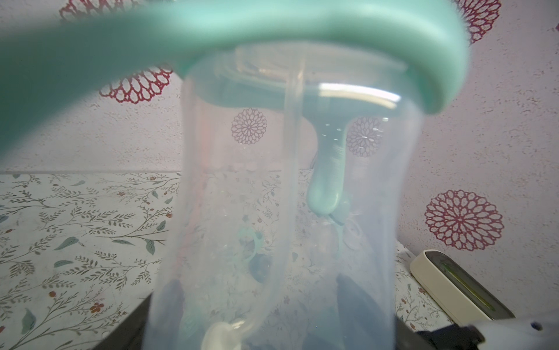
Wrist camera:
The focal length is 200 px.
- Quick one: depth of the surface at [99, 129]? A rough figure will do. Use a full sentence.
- The surface at [99, 129] sits 484 mm from the camera.
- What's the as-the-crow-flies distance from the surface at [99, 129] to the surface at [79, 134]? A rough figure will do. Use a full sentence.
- The segment joining the surface at [99, 129] and the surface at [79, 134] has a length of 41 mm.
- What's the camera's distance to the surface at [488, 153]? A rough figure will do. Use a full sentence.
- The camera's distance to the surface at [488, 153] comes out to 522 mm.
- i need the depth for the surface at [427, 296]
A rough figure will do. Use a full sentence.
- Measured from the camera, the surface at [427, 296] is 511 mm away.
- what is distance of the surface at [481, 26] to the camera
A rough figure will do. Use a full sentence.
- The camera depth at the surface at [481, 26] is 518 mm.
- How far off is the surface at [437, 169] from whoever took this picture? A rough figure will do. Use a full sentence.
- The estimated depth of the surface at [437, 169] from the camera is 613 mm.
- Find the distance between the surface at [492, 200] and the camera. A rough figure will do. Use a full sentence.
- The estimated depth of the surface at [492, 200] from the camera is 518 mm.
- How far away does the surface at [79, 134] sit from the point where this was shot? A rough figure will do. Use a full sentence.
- In camera coordinates, the surface at [79, 134] has a depth of 470 mm.
